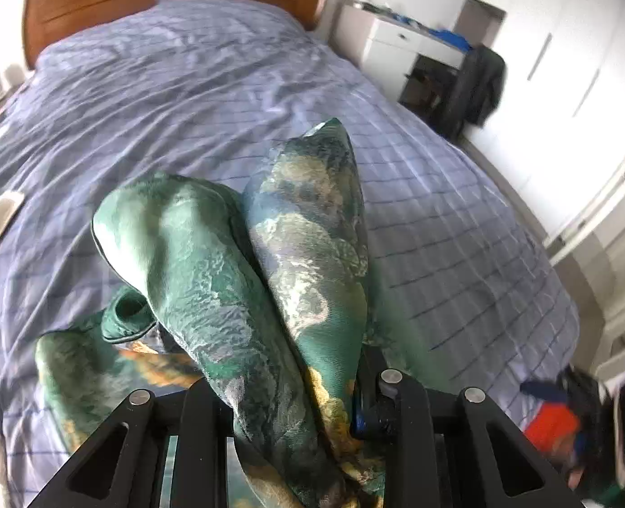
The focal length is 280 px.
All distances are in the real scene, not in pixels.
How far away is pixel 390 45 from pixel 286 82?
1.109m

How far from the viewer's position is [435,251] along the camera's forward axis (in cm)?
44.6

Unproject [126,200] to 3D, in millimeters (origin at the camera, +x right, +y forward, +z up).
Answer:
(-71, 89, 21)

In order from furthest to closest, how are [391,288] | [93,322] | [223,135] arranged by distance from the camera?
[223,135] → [391,288] → [93,322]

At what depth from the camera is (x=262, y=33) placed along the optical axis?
0.958 m

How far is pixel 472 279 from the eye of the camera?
1.381 feet

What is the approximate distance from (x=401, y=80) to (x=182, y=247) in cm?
199.4

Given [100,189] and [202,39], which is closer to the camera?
[100,189]

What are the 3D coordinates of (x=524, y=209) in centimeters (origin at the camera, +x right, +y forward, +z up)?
(165.1, 168.9, 34.3)

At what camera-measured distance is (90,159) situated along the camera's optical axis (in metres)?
0.381

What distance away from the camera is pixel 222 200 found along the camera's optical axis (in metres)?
0.102

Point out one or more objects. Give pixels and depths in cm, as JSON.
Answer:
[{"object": "green patterned garment", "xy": [225, 279], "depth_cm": 8.0}, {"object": "dark jacket", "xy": [481, 85], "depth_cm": 143.3}, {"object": "blue checked bed cover", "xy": [170, 98], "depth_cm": 55.9}]

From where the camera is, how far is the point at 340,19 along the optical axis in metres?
1.379

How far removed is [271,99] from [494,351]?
0.722 meters

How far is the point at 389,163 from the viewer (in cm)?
55.7

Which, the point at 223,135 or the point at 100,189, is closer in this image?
the point at 100,189

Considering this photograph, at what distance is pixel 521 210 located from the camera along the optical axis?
5.627 feet

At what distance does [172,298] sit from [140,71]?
3.306 ft
